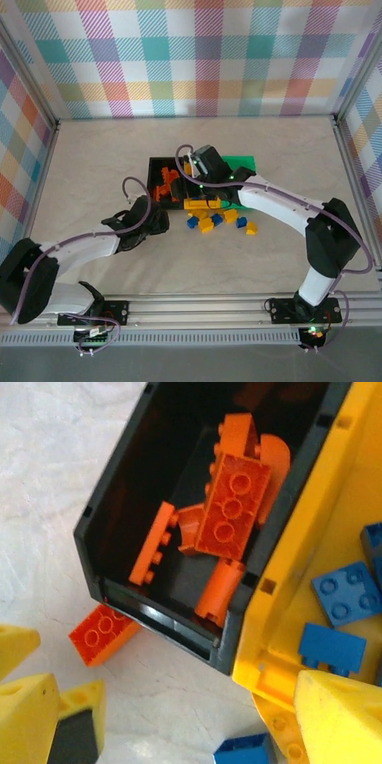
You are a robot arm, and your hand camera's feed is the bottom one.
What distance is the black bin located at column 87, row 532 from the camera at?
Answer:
I'd estimate 20.7 centimeters.
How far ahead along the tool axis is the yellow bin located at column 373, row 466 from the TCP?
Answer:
About 15.2 centimeters along the axis.
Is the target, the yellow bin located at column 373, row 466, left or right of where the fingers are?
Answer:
Easy: right.
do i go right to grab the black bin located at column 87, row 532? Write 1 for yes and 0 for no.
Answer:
0
